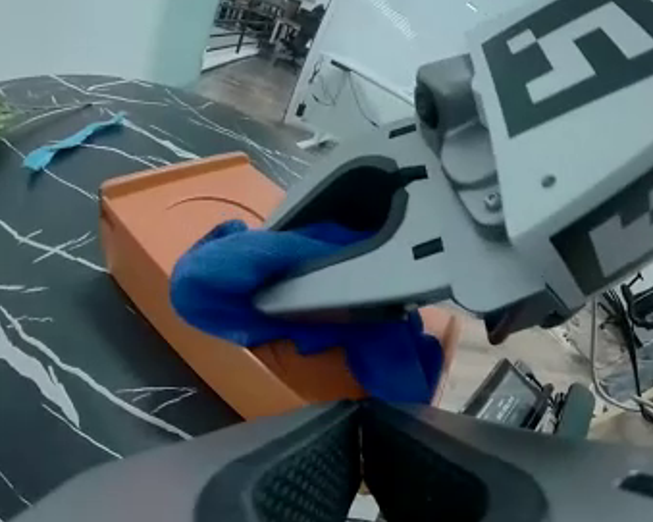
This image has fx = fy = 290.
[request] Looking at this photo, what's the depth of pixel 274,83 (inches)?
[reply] About 127.8 inches from the camera.
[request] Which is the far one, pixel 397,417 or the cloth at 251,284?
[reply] The cloth at 251,284, by depth.
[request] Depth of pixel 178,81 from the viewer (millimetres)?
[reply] 2005 millimetres, roughly.
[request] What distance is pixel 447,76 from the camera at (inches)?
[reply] The camera is 4.0 inches from pixel 447,76.
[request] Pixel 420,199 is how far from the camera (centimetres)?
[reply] I'd estimate 12.1 centimetres.
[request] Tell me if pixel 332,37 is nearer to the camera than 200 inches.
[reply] yes
